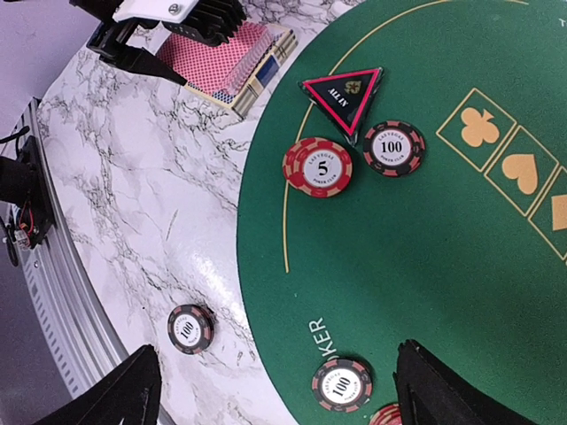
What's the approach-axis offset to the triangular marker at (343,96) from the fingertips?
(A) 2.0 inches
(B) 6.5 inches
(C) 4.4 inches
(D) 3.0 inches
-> (B)
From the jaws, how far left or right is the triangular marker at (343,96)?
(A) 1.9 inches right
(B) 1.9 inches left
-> (A)
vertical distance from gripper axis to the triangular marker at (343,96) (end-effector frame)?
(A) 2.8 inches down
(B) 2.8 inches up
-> (B)
